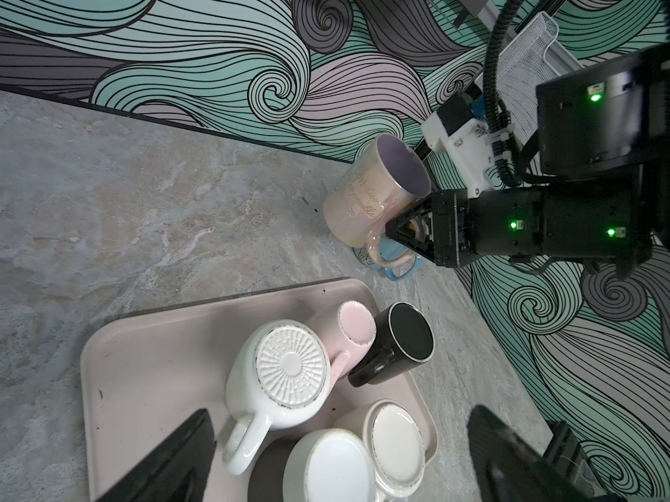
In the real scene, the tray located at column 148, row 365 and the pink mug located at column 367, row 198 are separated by 27.9 cm, point to point.
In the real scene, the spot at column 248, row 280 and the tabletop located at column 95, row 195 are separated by 20.4 cm, point to point.
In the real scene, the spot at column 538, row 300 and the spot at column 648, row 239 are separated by 55.8 cm, point to point.
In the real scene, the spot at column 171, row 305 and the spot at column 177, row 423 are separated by 11.8 cm, point to point.
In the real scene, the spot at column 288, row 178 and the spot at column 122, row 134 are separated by 26.4 cm, point to point.
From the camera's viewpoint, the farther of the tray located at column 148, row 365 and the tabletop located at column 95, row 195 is the tabletop.
